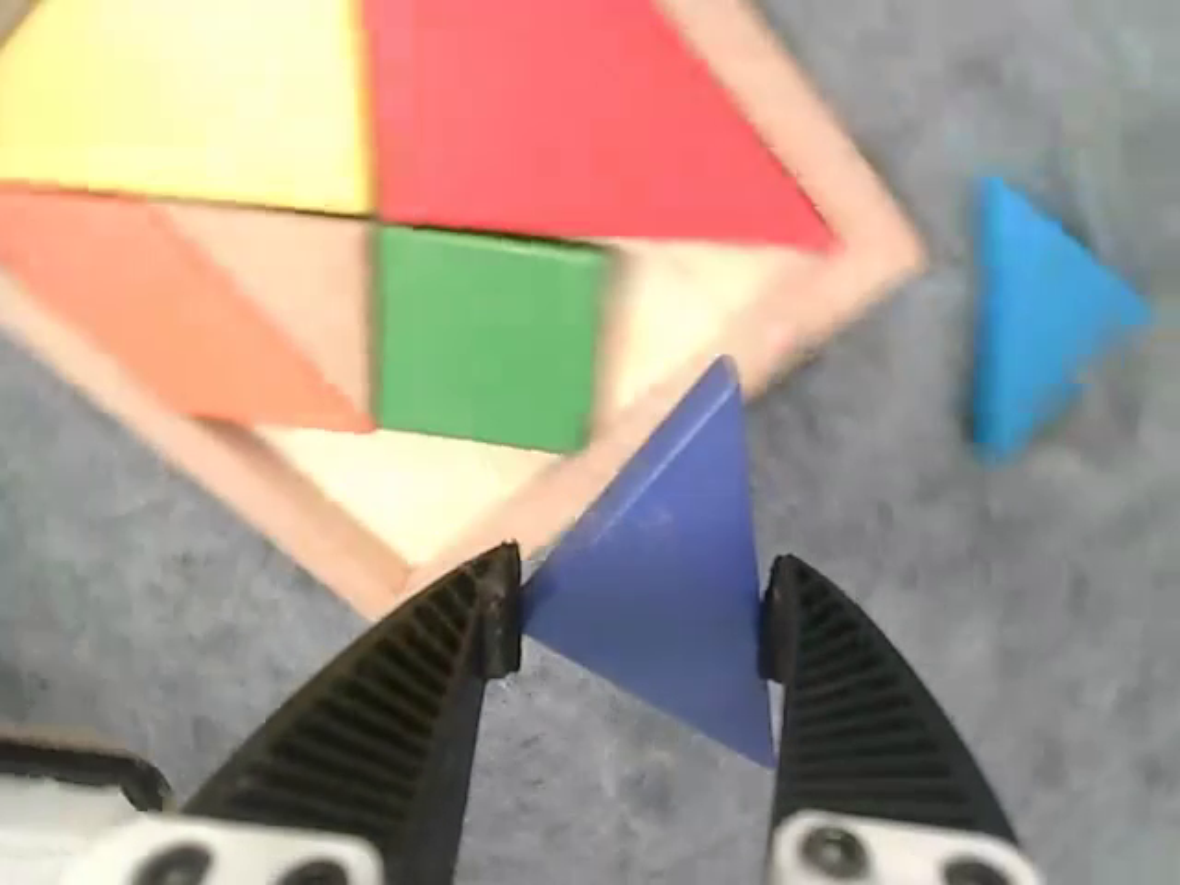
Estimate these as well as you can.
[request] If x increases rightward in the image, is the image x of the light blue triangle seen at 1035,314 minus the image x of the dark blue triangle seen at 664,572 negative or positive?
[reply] Positive
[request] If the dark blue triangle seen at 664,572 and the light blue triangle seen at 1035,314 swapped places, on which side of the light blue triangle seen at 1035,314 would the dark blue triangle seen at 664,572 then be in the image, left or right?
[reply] Right
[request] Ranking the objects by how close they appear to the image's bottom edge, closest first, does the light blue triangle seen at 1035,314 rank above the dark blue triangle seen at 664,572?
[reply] No
